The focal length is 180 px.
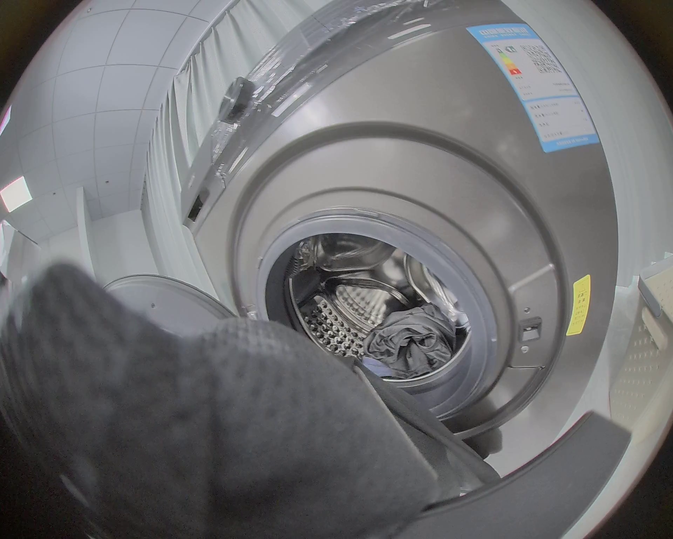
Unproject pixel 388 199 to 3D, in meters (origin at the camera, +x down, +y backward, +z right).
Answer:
(-0.058, -0.143, 0.042)

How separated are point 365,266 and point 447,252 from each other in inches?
14.55

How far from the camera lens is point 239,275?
0.973ft

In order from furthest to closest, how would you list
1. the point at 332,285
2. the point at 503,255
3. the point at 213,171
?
1. the point at 332,285
2. the point at 213,171
3. the point at 503,255

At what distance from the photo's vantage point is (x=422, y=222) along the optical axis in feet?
0.444

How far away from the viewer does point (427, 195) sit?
0.412 feet

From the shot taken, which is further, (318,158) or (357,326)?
(357,326)

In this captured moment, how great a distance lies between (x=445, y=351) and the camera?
268mm

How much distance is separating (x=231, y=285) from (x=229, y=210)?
0.148m

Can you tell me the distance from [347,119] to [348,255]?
40.4cm

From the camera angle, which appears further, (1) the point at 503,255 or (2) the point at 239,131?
(2) the point at 239,131

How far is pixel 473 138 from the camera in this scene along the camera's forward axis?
89mm

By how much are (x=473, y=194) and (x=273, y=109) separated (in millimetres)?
200

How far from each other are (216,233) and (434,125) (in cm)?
33.3

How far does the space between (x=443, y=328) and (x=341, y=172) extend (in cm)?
33.5

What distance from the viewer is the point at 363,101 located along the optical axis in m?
0.111

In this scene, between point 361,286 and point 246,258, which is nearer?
point 246,258

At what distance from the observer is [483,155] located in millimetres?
91

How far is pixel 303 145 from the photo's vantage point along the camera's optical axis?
0.152 m

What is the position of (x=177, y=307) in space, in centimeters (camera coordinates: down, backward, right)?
(6.6, -24.5, -27.4)

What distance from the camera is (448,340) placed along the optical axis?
0.307 meters

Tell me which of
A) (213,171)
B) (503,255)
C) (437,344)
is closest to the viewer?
(503,255)

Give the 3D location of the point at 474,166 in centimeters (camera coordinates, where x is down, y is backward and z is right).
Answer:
(-7.1, -9.7, 9.5)
